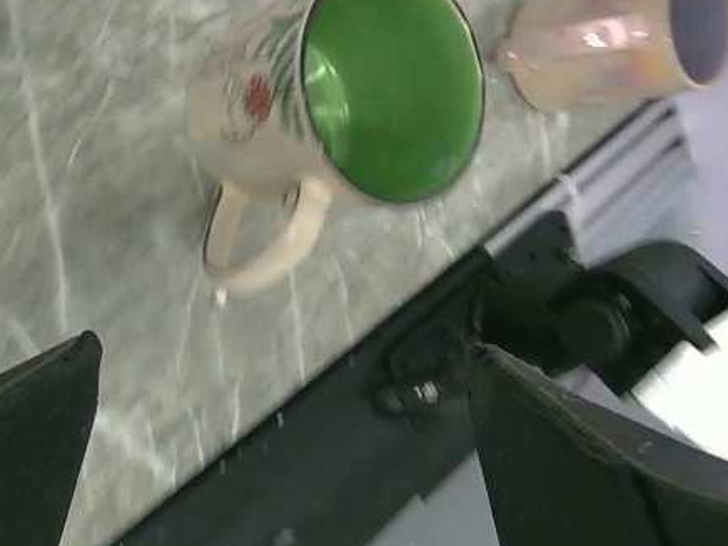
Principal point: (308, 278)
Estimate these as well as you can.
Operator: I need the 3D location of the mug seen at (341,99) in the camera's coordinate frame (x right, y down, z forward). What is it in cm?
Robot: [1.9, -10.1, 36.8]
